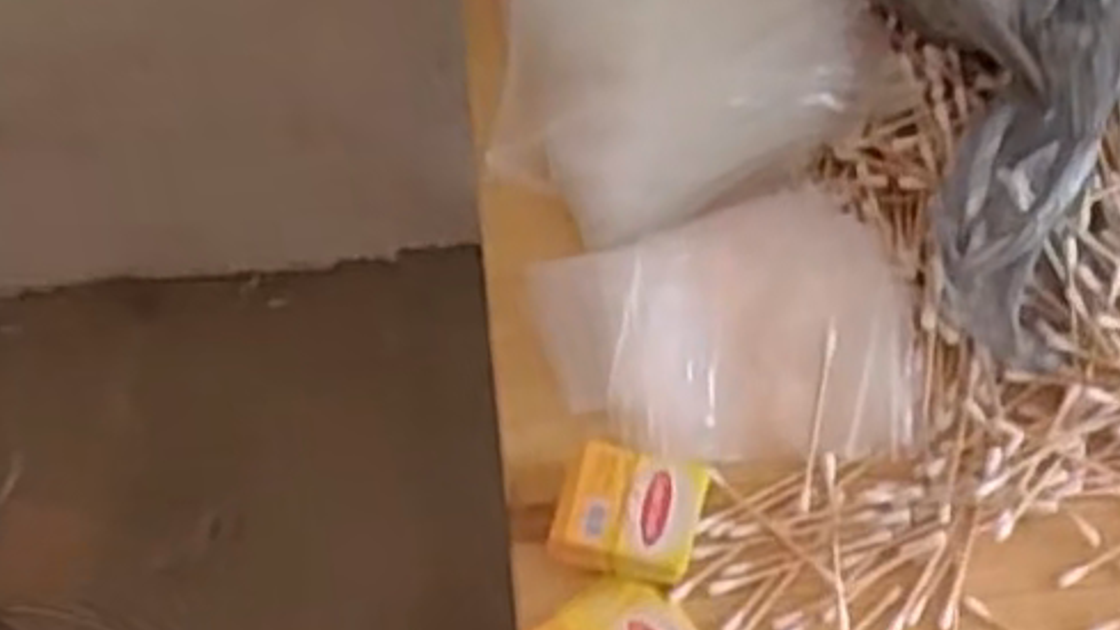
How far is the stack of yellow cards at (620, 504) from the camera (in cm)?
51.6
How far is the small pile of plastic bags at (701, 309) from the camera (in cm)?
54.5
